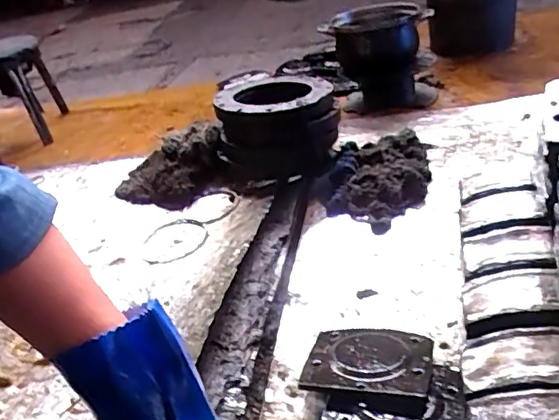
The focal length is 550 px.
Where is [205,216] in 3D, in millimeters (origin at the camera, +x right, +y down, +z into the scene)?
(-165, 14, 1223)

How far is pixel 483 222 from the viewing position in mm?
700

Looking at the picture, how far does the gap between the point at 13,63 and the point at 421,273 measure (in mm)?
1783

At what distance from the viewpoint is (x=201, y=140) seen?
1.385m

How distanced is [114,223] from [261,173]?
0.363 m

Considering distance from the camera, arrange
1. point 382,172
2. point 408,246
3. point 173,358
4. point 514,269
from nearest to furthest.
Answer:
point 173,358 < point 514,269 < point 408,246 < point 382,172

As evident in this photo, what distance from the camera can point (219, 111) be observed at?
4.272 feet

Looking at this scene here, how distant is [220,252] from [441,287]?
40.0 centimetres

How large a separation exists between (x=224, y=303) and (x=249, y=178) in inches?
17.37

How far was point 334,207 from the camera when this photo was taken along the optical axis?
111.7 centimetres

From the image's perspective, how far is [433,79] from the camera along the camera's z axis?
215.6cm

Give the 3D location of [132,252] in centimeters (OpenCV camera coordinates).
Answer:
(-31.0, 8.9, 114.8)

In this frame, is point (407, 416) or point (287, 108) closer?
point (407, 416)

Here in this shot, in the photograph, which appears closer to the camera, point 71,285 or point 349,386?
point 71,285

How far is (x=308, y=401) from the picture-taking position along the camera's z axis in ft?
2.230

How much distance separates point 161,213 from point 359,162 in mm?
463

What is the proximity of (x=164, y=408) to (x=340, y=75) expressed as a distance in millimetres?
1821

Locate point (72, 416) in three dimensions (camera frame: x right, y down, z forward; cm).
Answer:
(-28.2, 28.1, 74.5)

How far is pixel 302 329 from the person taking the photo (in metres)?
0.820

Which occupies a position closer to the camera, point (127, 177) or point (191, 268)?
point (191, 268)

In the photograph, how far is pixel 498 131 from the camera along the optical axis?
142.5 cm

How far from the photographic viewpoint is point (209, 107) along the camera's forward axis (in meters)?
2.127

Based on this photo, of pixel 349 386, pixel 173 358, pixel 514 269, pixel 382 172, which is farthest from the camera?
pixel 382 172
